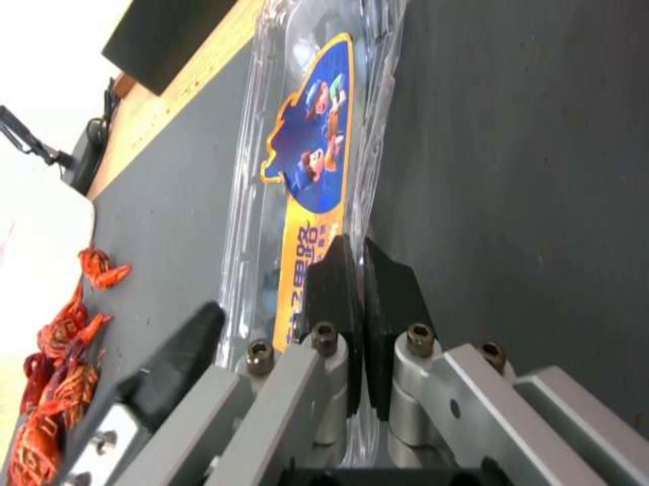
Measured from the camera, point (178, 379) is 10cm away.
